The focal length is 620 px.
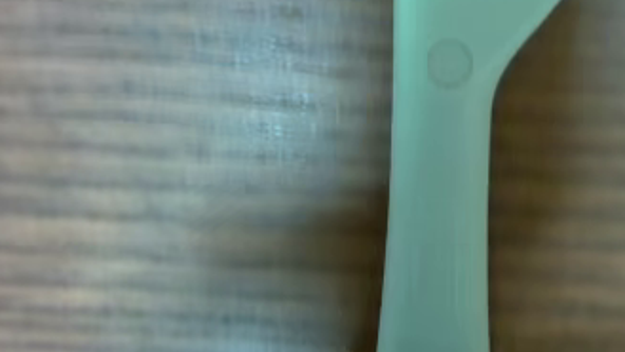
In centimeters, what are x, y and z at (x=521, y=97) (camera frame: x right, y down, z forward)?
(2.6, -1.0, 7.5)

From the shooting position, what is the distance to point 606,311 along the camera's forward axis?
0.08 m

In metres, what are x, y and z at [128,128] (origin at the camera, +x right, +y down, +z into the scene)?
(-0.023, -0.006, 0.084)

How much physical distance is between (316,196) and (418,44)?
0.078ft

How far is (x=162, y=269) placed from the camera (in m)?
0.09

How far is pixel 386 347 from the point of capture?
0.271ft

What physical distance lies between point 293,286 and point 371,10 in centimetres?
3.8

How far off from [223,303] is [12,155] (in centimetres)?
3.3

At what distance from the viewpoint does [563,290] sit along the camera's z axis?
8.1cm

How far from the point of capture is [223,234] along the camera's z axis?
3.41 inches

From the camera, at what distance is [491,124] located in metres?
0.08

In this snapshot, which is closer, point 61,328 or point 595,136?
point 595,136

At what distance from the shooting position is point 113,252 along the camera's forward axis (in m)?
0.09

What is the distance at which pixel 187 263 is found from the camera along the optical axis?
0.291 ft

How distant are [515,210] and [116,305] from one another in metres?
0.06

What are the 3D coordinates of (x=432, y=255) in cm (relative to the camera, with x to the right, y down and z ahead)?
(1.6, 1.0, 7.9)

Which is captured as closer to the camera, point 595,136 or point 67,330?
point 595,136

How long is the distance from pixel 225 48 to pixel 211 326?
39 mm

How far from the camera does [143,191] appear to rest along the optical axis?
0.09 m

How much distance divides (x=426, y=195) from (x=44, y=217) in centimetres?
5.2
